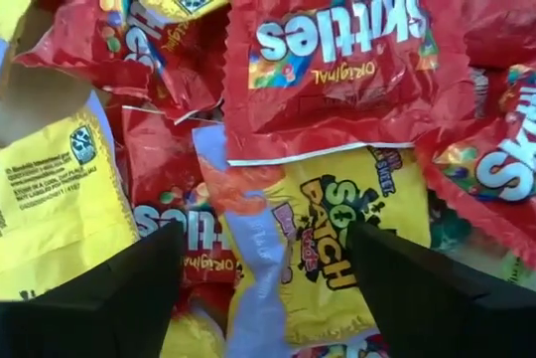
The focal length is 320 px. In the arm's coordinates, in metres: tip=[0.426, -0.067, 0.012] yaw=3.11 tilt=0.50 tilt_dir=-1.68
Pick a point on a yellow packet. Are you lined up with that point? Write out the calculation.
Yellow packet: pixel (329, 239)
Going straight down, the gripper lands at: (266, 238)
Error right in the image ≈ 0.017 m
Error up in the image ≈ 0.001 m
Image right, in the arm's axes = (cos(yaw), sin(yaw)) = (cos(3.11), sin(3.11)) = (-1.000, 0.032)
Image up, in the arm's axes = (-sin(yaw), cos(yaw)) = (-0.032, -1.000)
Move = error right × image right + error up × image up = 0.017 × (-1.000, 0.032) + 0.001 × (-0.032, -1.000) = (-0.017, 0.000) m
New position = tip + move = (0.426, -0.067) + (-0.017, 0.000) = (0.409, -0.067) m
Length of the move = √((-0.017)² + 0.000²) = 0.017 m
Lined up (within 0.02 m)? 0.017 < 0.02, so yes
